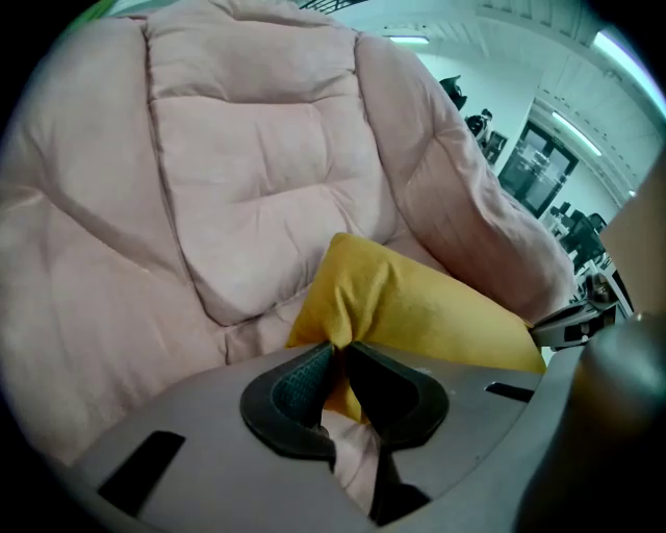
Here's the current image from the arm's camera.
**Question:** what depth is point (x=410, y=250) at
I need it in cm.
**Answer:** 28.5

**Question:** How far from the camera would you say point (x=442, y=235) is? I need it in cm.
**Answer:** 24.8

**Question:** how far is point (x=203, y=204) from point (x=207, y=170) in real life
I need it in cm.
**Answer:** 3.9

